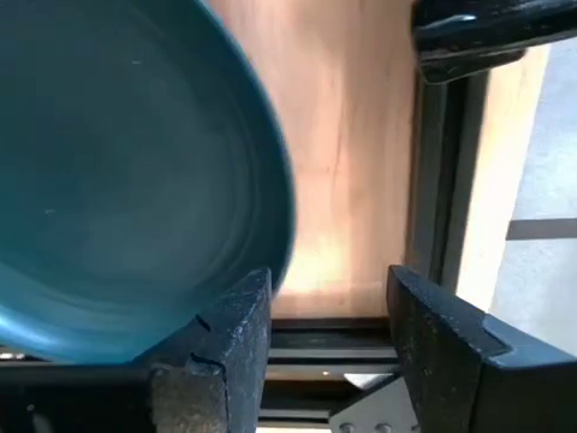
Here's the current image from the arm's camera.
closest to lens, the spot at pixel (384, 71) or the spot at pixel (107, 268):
the spot at pixel (384, 71)
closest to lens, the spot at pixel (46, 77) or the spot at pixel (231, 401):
the spot at pixel (231, 401)
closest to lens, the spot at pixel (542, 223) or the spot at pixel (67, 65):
the spot at pixel (67, 65)
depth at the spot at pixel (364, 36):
5.3 inches
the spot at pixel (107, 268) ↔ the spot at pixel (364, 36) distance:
6.1 inches
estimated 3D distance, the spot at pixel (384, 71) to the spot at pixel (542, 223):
48.1 inches
